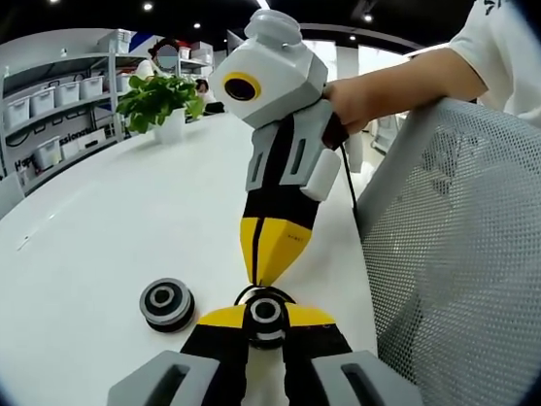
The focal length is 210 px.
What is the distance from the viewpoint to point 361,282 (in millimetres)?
156

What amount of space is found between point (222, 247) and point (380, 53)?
20.705ft

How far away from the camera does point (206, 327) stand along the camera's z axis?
0.08 metres

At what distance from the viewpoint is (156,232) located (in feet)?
0.73

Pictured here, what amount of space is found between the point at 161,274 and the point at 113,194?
11.18 inches

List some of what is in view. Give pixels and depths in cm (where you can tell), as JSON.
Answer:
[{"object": "ring", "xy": [245, 292]}, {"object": "wheel", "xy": [264, 314], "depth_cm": 12.2}]

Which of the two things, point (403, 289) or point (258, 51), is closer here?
point (258, 51)

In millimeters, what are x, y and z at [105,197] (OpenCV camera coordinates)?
(-339, -15, 322)

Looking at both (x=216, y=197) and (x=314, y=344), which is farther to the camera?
(x=216, y=197)

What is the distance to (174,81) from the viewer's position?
63.9 cm

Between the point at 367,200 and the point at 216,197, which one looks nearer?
the point at 367,200

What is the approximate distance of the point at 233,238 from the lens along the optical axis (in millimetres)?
214

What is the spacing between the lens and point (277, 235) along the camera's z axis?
0.12 meters

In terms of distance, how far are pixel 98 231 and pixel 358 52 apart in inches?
243.33

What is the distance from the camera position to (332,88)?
0.524ft

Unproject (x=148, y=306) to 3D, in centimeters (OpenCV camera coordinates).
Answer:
(-9.0, 7.4, 11.6)

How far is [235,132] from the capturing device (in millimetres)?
767

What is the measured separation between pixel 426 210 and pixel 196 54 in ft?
15.57
